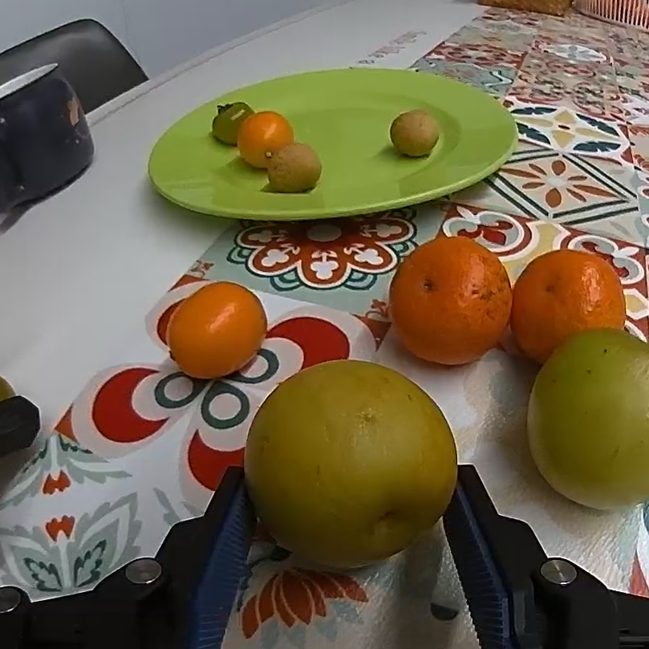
If the small orange fruit at (215, 332) were turned to face the dark blue mug at (28, 140), would it be facing to the right or left in the photo?
=> left
Which side should I shove the small orange fruit at (215, 332) from, left or right, so it slides out of the frame across the more distant side edge?
=> left
If the image were rotated 180 degrees in its own plane, which side of the dark blue mug at (28, 140) would the small brown fruit at (295, 166) be on, right or left?
=> left
In a depth map coloured red for near and blue for far, would the dark blue mug at (28, 140) be bluer than the small orange fruit at (215, 332)?
=> yes
